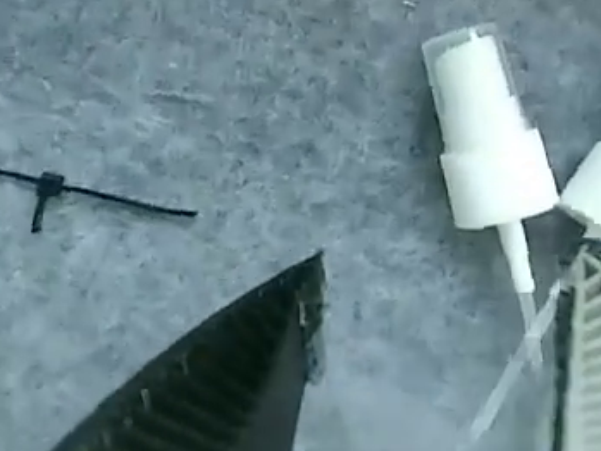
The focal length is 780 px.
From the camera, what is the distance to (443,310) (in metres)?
0.183

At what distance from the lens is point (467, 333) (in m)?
0.183

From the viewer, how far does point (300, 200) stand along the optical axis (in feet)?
0.597

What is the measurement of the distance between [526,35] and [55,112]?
11.1 centimetres

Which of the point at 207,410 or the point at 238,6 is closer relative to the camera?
the point at 207,410

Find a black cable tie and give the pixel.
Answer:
(50, 185)

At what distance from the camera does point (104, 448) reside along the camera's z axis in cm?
9.2

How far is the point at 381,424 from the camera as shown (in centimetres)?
18.7

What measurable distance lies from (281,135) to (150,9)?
0.042 m

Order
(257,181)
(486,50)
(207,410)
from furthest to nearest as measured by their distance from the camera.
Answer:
(257,181)
(486,50)
(207,410)

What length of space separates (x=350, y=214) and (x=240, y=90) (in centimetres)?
3.9

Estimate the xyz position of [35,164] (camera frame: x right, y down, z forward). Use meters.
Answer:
(-0.062, -0.015, 0.187)

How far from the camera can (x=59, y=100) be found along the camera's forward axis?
0.604ft

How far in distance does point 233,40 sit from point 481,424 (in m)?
0.107

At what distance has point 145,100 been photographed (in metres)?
0.182

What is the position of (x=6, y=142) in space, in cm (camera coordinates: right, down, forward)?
(-6.9, -2.0, 18.7)

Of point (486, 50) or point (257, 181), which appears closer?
point (486, 50)

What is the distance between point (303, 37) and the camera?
0.177 meters
